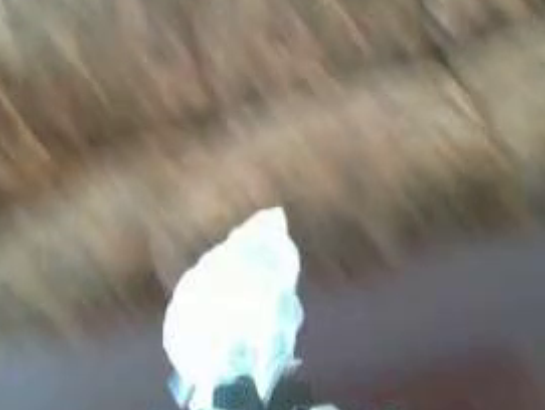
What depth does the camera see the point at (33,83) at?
Approximately 1.69m.
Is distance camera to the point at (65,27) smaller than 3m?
yes
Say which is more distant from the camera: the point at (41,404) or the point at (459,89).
the point at (459,89)
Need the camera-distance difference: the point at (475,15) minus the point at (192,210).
0.34m farther.
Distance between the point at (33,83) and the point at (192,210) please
Looks like 0.75m.
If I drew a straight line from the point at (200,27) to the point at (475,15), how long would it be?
Looks like 0.65m.
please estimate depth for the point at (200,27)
Its depth is about 1.64m.
